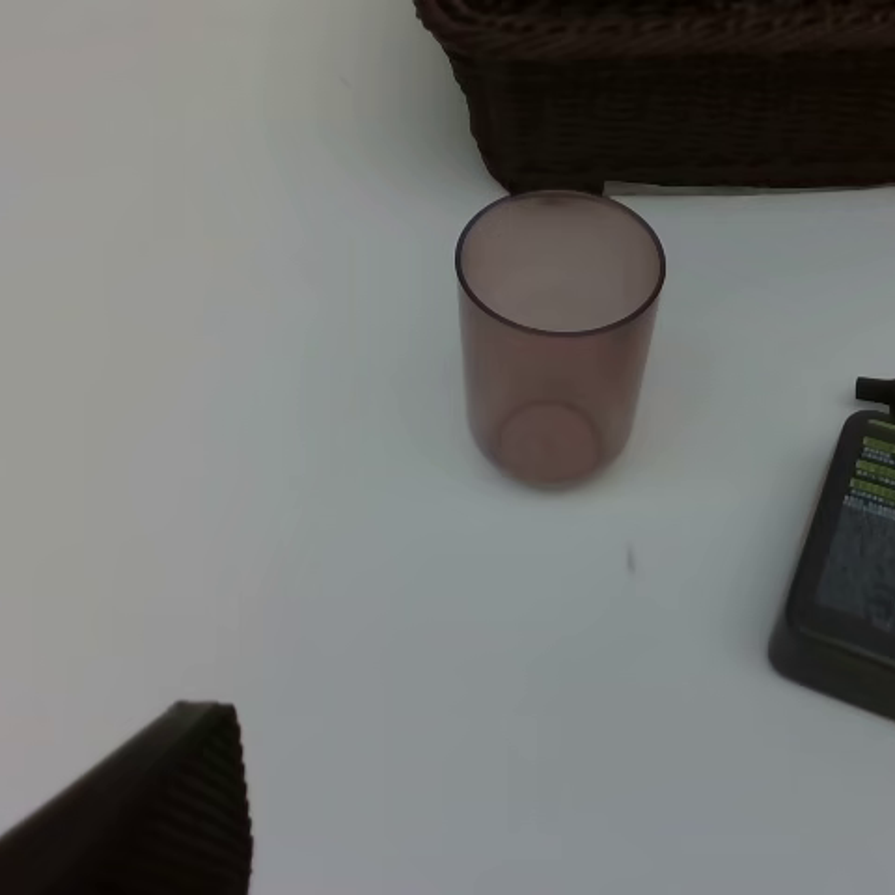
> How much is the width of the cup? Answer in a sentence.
It measures about 64 mm.
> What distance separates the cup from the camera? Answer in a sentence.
The camera is 354 mm from the cup.
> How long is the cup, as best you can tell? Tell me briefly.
About 111 mm, I think.
